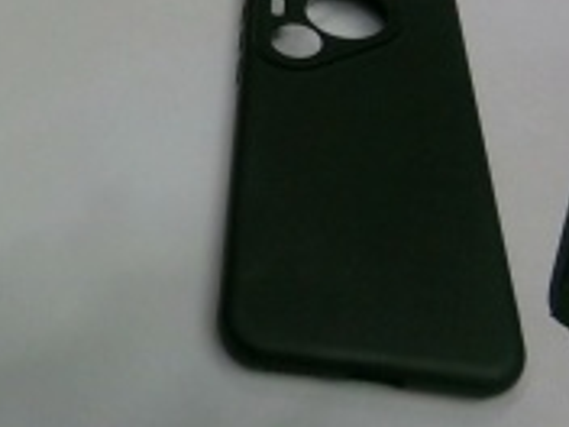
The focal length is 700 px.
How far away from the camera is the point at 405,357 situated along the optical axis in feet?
0.624

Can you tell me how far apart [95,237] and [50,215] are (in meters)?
0.016

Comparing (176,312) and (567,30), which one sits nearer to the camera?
(176,312)

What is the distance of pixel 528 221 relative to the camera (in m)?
0.231

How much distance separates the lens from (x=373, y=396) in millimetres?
192

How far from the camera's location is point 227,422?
181 mm

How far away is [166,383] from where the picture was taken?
18.4cm

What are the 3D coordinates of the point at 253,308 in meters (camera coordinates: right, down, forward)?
(-0.009, 0.025, 0.189)

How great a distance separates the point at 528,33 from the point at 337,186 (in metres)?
0.116

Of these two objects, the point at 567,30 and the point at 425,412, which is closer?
the point at 425,412

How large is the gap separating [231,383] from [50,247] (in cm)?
6.4

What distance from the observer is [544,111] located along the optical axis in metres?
0.258

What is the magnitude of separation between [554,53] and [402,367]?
0.147m

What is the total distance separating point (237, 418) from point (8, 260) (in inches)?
3.04

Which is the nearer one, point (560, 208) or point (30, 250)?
point (30, 250)

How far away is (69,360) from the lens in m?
0.182

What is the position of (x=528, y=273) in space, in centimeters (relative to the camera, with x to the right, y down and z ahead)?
(6.8, 1.6, 22.1)

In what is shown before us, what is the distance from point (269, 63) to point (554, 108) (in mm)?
99

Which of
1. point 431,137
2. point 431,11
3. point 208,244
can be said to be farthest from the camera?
point 431,11

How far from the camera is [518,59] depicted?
27.1 cm

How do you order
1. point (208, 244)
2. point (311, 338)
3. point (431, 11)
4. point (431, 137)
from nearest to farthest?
point (311, 338)
point (208, 244)
point (431, 137)
point (431, 11)

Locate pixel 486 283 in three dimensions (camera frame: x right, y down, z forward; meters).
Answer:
(0.052, 0.018, 0.206)

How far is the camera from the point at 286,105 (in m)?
0.228
